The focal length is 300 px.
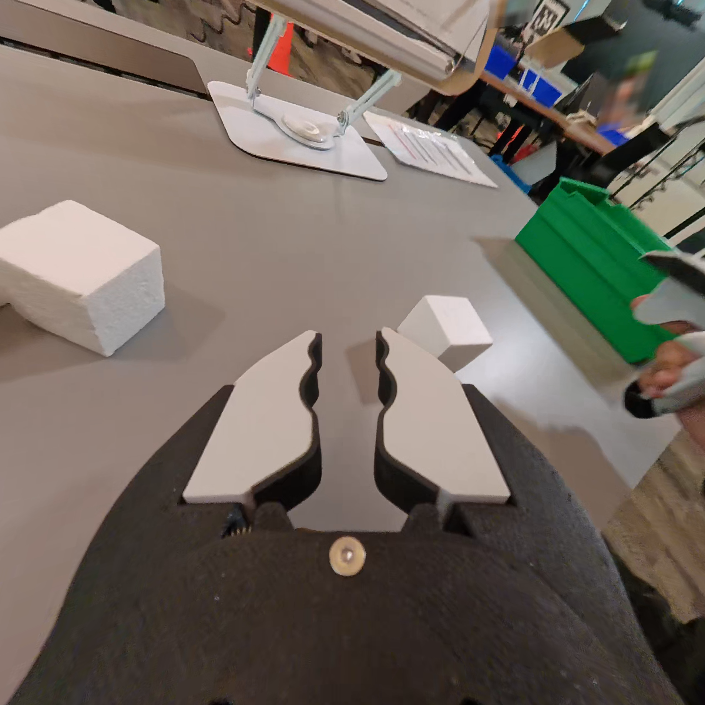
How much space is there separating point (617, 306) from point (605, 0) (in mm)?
8288

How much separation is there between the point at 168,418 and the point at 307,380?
0.112m

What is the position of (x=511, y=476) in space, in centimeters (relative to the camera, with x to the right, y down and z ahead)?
(3.5, 2.8, 6.7)

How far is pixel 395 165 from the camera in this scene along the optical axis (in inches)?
19.46

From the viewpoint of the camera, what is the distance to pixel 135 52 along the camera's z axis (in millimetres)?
359

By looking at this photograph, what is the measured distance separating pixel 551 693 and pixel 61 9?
0.651 m

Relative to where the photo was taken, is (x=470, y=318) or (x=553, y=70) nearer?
(x=470, y=318)

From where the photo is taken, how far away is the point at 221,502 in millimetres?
62

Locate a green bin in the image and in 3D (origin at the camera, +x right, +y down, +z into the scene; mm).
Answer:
(597, 274), at (359, -114, 438)

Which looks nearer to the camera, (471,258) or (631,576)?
(631,576)

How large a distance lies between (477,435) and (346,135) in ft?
1.765

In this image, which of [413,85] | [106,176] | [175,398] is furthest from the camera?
[413,85]

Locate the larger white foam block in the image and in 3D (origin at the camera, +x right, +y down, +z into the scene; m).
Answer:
(82, 274), at (-0.123, -0.035, 0.135)

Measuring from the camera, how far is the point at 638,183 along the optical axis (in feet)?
12.090

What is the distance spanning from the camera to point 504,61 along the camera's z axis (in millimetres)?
1872

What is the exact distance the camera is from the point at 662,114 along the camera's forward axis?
14.324 feet

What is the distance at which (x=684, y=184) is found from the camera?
405.7 cm

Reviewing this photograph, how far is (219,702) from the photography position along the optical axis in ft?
0.121

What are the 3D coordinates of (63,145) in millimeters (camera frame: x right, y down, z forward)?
(-230, -165, 237)
